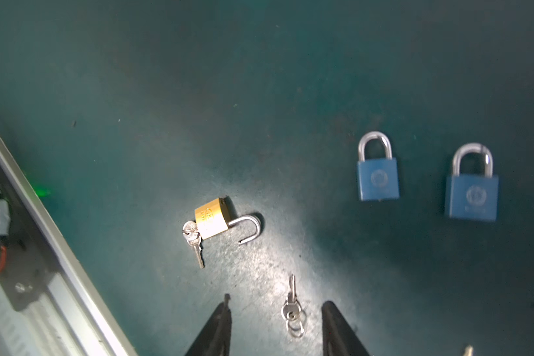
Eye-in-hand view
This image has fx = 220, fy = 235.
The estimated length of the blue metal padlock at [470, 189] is 4.4cm.
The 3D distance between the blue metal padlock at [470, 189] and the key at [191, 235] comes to 19.9cm.
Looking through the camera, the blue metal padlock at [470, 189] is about 13.0cm away.
